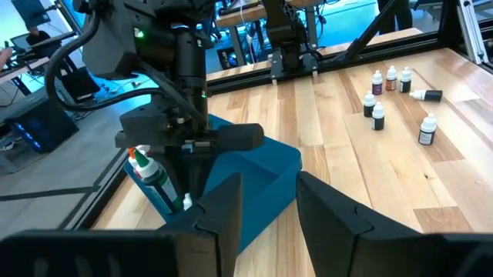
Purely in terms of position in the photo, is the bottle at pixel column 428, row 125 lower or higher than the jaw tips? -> higher
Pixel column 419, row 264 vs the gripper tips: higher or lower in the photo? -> lower
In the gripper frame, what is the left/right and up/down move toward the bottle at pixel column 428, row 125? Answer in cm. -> 24.5 centimeters to the right, then 4.4 centimeters down
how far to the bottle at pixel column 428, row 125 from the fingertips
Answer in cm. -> roughly 34.6 centimeters
